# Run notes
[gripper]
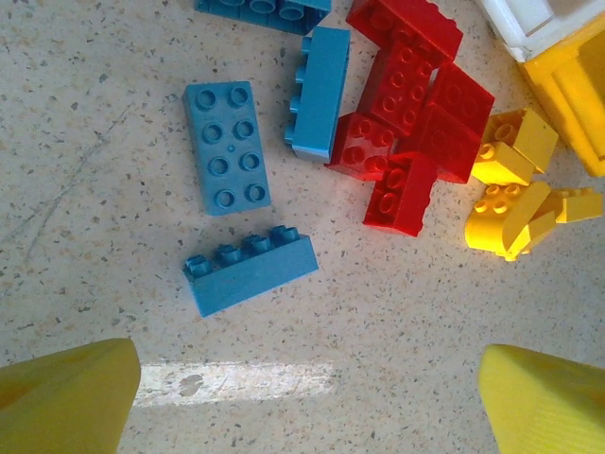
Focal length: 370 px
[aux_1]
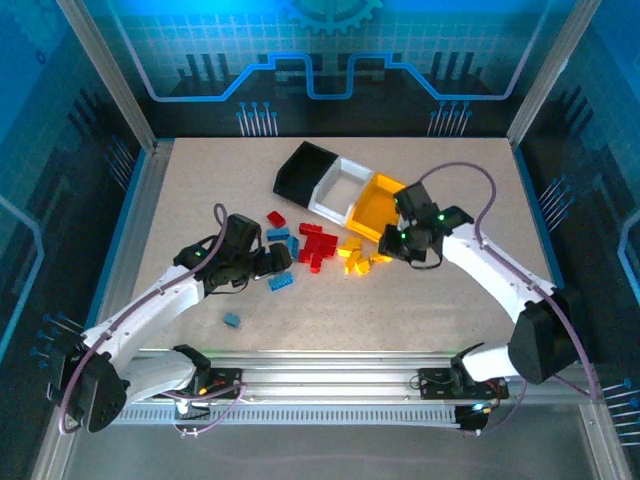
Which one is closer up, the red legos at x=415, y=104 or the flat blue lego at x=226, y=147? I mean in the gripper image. flat blue lego
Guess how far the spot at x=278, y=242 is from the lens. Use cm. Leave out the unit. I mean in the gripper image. 19.1
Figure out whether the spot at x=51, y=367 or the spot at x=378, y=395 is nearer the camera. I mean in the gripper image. spot at x=51, y=367
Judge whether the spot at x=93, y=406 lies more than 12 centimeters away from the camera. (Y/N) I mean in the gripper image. N
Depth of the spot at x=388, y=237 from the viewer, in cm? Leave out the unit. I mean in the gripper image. 24.9
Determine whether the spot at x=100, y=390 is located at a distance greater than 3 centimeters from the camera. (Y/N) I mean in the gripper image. Y
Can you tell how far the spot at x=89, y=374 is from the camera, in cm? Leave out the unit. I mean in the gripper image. 7.4
